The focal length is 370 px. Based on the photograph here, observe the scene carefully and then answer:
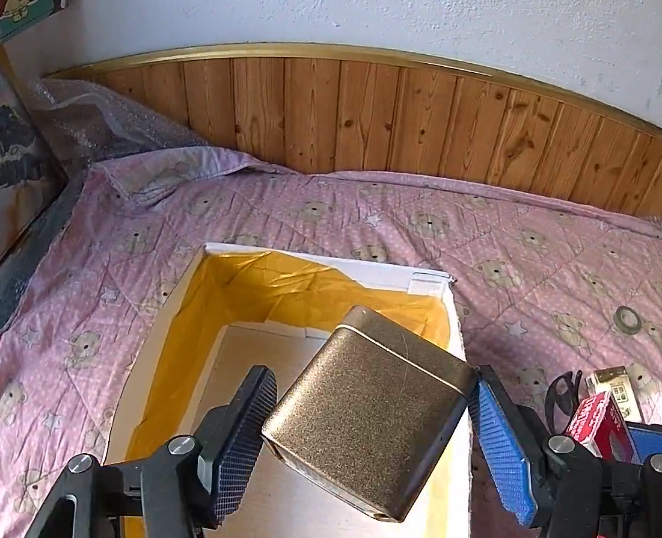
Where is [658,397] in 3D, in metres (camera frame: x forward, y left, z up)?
(0.316, -0.418, -0.168)

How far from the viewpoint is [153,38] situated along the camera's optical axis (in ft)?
1.66

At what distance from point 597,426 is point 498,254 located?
1.486 feet

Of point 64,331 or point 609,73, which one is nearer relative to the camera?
point 64,331

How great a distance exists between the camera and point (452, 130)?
56.8 centimetres

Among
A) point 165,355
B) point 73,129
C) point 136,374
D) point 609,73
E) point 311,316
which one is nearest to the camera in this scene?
point 136,374

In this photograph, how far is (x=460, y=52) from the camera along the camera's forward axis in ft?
1.57

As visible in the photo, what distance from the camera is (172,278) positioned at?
0.46 meters

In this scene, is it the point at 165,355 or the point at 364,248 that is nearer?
the point at 165,355

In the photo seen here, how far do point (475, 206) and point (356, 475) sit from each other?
0.59 metres

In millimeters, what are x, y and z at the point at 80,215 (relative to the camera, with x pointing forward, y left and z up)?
(514, 423, 90)

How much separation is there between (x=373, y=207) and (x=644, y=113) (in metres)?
0.56

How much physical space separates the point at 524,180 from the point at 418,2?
37.1 cm

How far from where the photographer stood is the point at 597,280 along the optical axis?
477 mm

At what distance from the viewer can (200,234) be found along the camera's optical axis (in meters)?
0.52

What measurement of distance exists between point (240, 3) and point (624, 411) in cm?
76.6

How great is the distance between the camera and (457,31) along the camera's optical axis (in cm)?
45.7

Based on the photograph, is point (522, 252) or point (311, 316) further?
point (522, 252)

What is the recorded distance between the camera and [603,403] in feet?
0.33

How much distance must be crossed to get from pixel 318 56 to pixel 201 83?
213mm

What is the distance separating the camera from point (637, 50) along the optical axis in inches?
15.04

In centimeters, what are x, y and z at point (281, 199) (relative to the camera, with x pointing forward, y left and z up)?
(58.7, 8.1, 11.1)

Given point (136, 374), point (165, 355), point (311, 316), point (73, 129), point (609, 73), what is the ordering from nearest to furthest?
point (136, 374), point (165, 355), point (311, 316), point (609, 73), point (73, 129)
